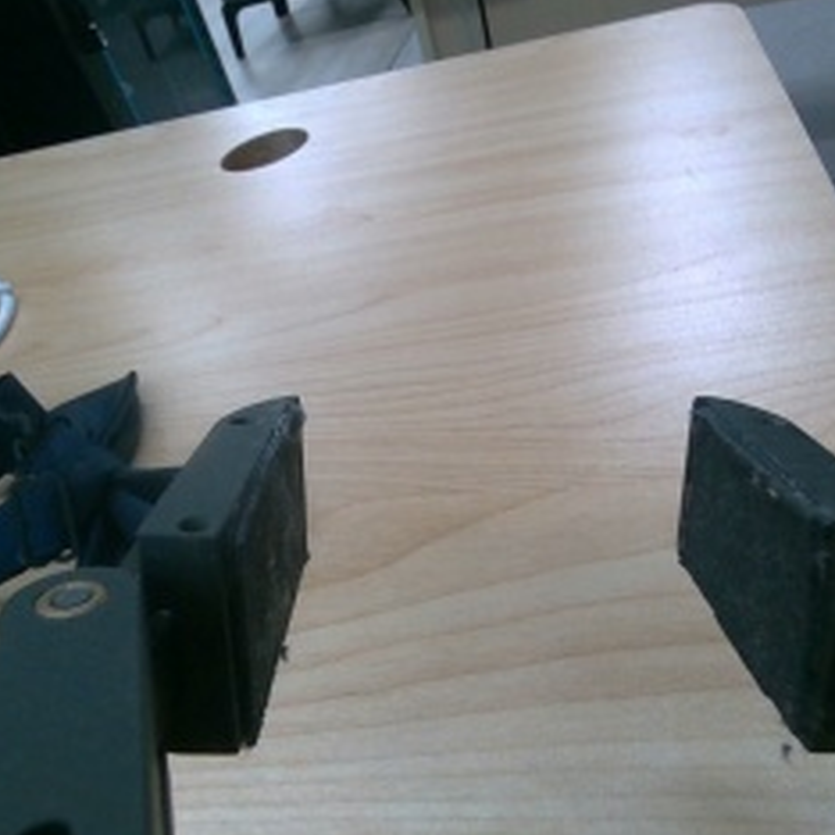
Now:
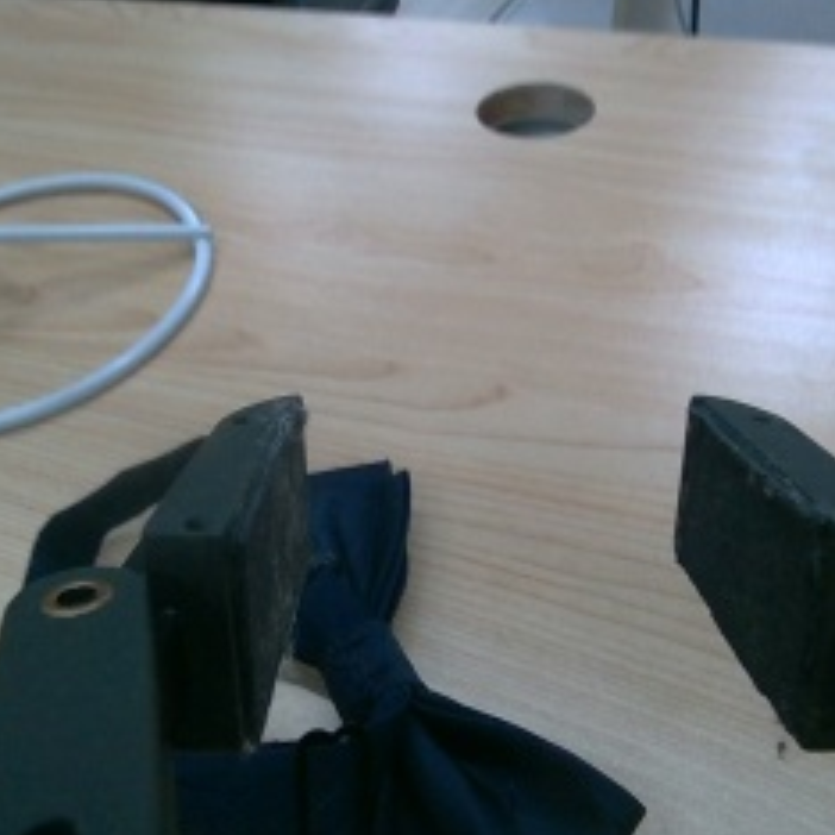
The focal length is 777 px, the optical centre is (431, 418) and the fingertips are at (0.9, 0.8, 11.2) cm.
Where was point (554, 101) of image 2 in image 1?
[284, 141]
